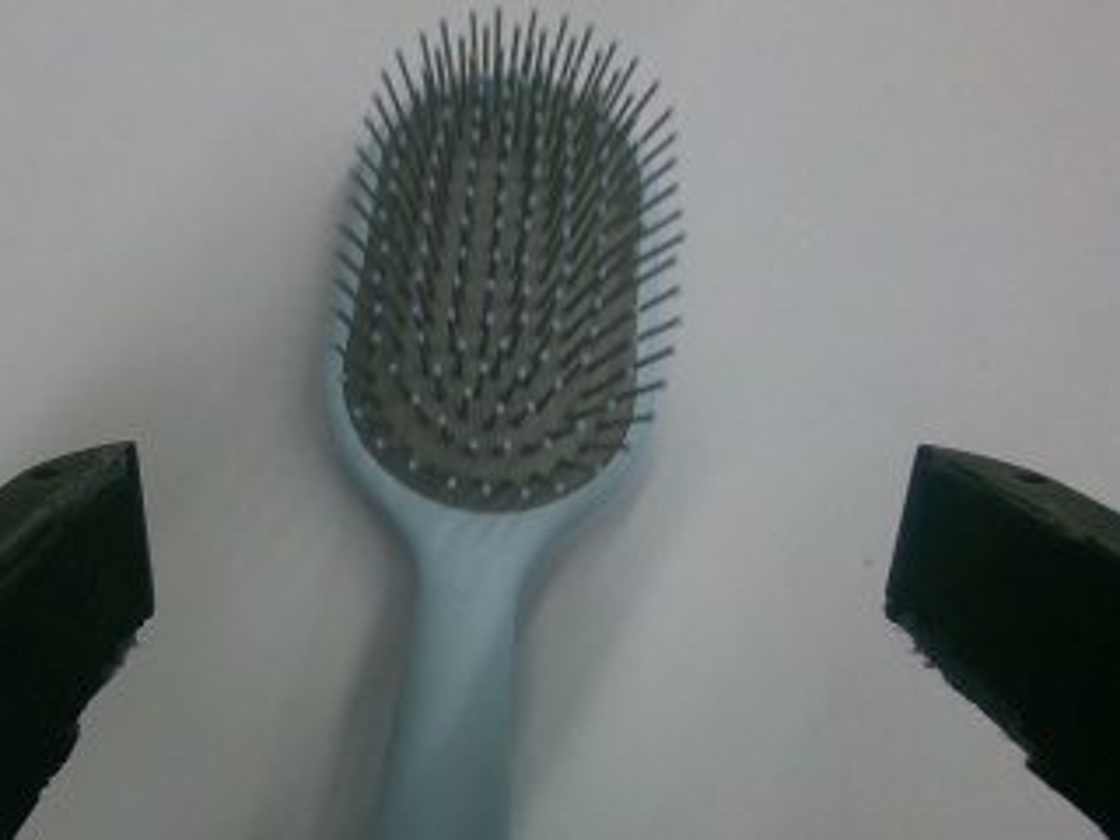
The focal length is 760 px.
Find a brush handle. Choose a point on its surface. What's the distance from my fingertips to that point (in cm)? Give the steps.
Where the fingertips would meet: at (516, 470), depth ≈ 11.4 cm
Brush handle: at (442, 799), depth ≈ 13.8 cm
Ahead = object depth - fingertip depth = 13.8 - 11.4 = 2.4 cm
Right of the fingertips ≈ -1.1 cm
Down from the fingertips ≈ 6.2 cm
Distance = √(ahead² + right² + down²) = √(2.4² + (-1.1)² + 6.2²) = 6.7 cm
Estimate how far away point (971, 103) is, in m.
0.209
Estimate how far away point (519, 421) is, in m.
0.151
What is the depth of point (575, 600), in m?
0.163
